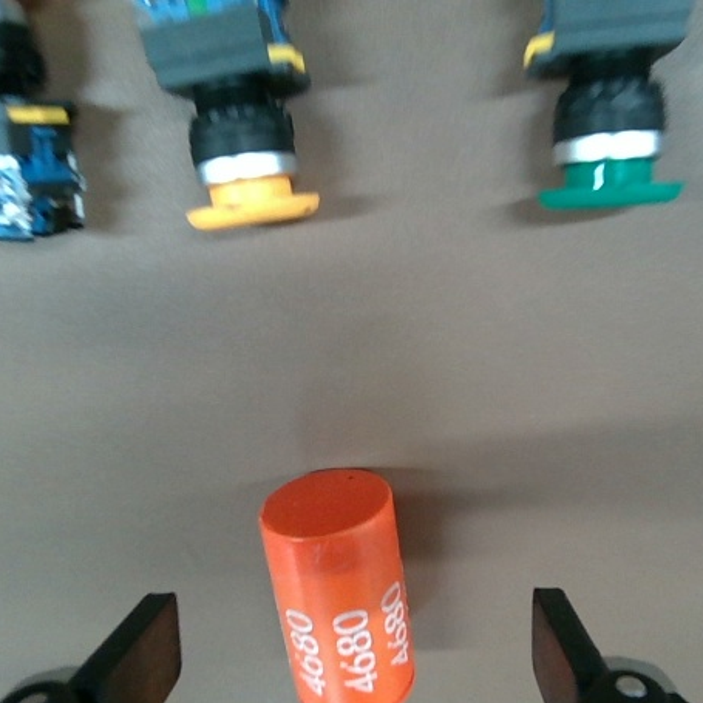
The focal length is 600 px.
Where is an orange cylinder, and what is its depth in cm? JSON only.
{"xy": [339, 618], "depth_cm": 19.7}
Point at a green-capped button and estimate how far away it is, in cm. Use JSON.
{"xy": [606, 139], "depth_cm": 15.5}
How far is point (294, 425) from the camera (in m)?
0.221
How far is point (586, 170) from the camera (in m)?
0.159
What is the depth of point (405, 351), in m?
0.207
